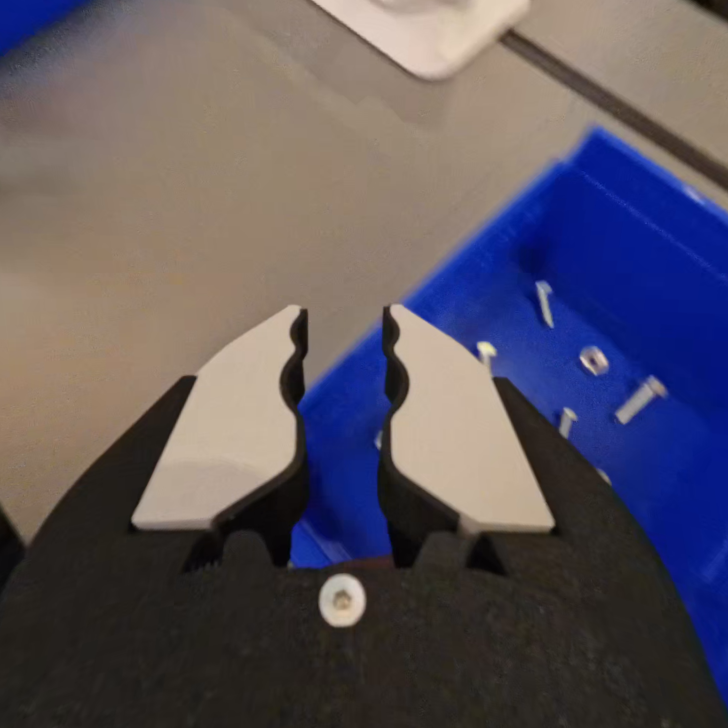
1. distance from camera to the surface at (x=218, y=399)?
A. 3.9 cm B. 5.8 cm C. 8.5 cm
C.
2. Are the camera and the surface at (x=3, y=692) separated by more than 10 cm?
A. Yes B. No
B.
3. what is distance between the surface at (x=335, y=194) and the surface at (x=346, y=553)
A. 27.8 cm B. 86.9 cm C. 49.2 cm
A.
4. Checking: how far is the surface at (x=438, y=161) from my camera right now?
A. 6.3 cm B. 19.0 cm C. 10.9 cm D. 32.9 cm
D.
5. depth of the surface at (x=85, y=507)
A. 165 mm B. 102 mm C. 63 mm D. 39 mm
C.
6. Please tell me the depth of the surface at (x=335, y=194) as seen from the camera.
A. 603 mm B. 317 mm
B.
